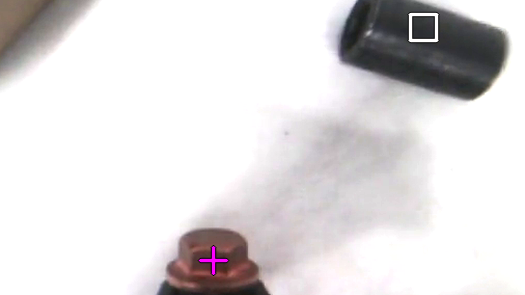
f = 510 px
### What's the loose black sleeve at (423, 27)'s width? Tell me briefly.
I'd say 1.9 cm.

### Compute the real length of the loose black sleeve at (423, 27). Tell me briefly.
I'd put the loose black sleeve at (423, 27) at 3.9 cm.

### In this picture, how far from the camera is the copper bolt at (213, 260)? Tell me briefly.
I'd estimate 11.3 cm.

